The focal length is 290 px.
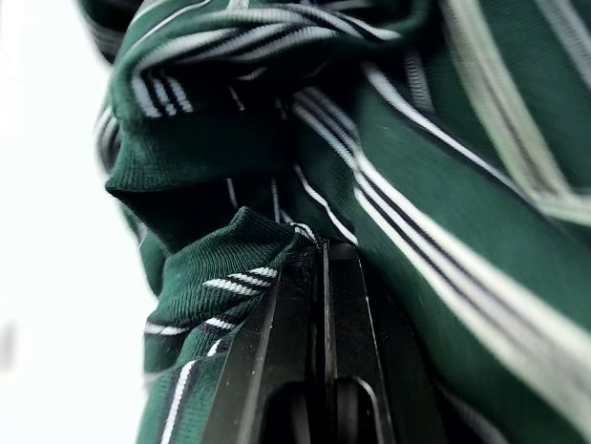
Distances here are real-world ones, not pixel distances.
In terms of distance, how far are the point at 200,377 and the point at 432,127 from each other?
8.2 cm

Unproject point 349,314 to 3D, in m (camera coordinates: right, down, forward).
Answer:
(0.012, 0.020, 0.060)

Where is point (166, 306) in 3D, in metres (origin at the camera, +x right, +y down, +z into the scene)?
(-0.038, 0.025, 0.087)

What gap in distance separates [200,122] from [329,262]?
0.178ft

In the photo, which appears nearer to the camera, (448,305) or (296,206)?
(448,305)

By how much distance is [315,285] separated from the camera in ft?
0.24

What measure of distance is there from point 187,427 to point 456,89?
0.10 metres

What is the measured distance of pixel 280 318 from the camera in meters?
0.06

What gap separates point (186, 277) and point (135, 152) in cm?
3.7

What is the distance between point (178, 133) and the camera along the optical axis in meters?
0.08

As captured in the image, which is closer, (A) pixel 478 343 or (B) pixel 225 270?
(A) pixel 478 343

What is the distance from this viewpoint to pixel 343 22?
71mm

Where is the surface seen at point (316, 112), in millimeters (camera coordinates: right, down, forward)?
(7, -36, 98)

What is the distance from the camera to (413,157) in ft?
0.23

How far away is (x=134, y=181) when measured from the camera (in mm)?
82

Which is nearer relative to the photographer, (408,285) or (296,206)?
(408,285)

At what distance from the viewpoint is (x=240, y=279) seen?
8.3 centimetres

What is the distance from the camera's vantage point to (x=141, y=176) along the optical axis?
82 millimetres

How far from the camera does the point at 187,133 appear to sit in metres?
0.08

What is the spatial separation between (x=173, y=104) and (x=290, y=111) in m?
0.04
